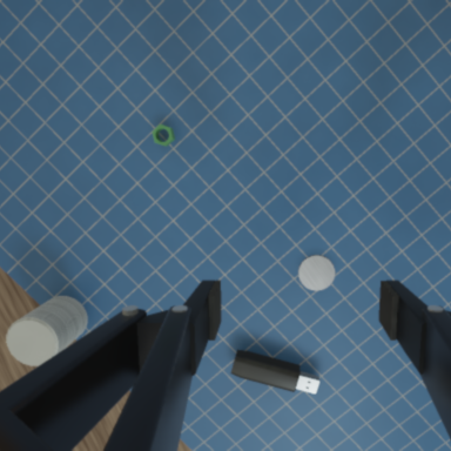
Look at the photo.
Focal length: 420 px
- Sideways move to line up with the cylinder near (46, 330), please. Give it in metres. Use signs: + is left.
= 0.123
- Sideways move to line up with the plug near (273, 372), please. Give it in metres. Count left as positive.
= 0.012
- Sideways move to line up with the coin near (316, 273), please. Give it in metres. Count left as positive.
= -0.012
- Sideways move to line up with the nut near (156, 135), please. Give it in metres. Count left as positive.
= 0.071
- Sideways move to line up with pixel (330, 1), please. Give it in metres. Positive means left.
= -0.017
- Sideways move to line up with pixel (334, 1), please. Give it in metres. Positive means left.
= -0.019
